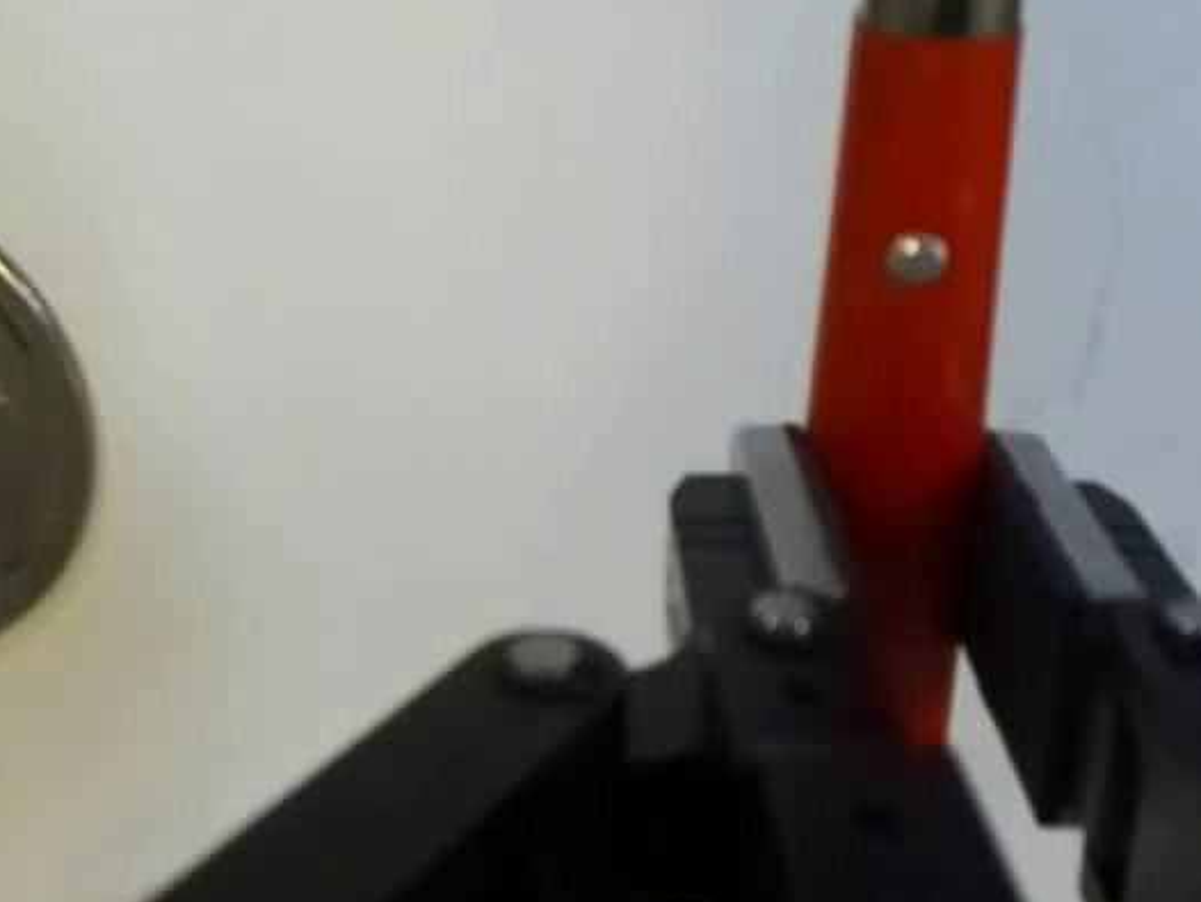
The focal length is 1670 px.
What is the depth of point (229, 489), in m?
0.31
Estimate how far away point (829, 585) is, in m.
0.14
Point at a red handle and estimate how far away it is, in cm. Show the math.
Position in the image: (925, 124)
Endpoints: (814, 375), (987, 390)
Span in the image = sqrt((987 - 814)^2 + (390 - 375)^2) = 174 px
Actual span ≈ 1.6 cm
Distance from the camera = focal length * actual span / span in the image = 1670 * 1.6 / 174 = 15.4 cm
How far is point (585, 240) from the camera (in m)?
0.29
